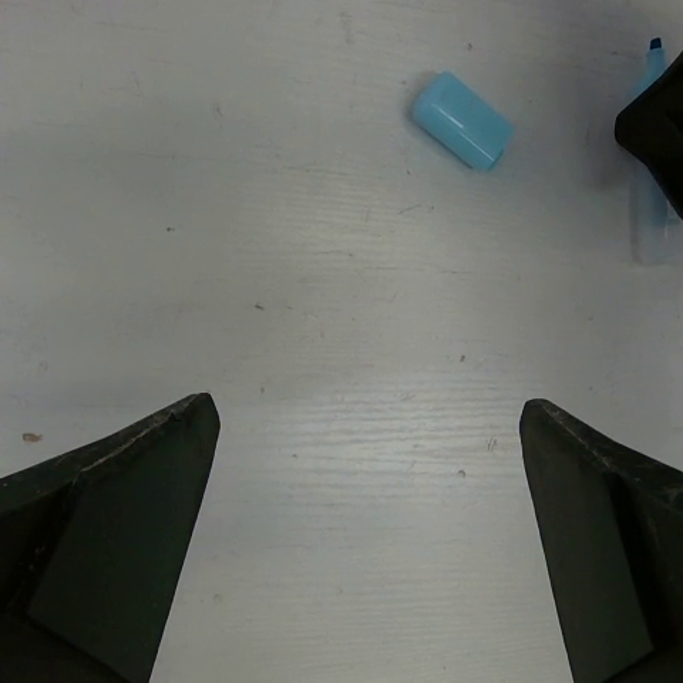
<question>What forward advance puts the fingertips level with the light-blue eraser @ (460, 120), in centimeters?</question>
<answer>about 13.6cm</answer>
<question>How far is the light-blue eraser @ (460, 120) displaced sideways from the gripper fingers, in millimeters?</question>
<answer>35mm to the right</answer>
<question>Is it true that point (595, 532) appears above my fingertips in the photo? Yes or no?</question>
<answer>no</answer>
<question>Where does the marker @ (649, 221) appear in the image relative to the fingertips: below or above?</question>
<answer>above</answer>
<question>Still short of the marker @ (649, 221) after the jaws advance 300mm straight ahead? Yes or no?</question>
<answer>no</answer>
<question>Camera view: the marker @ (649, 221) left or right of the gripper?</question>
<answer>right</answer>
